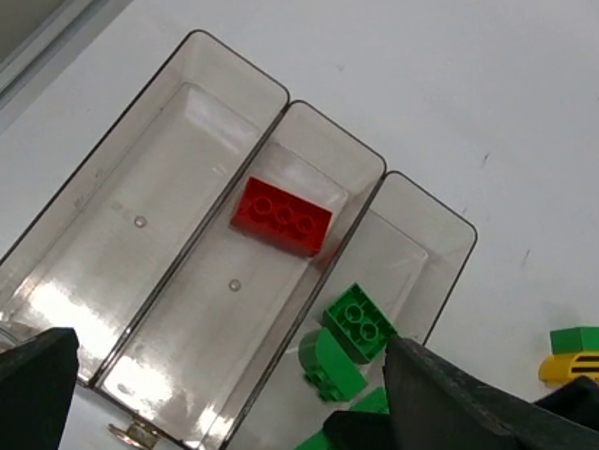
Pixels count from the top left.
Suppose a robot must pull the containers at column 120, row 206, not push it, so it ends up further off-centre in the image. Which side of the containers at column 120, row 206 should the gripper hold, left or right?
Options: right | left

left

If I flick the containers at column 120, row 206 sideways toward whichever left-or-right border of the image is closest, does it go right or left?
Options: right | left

left

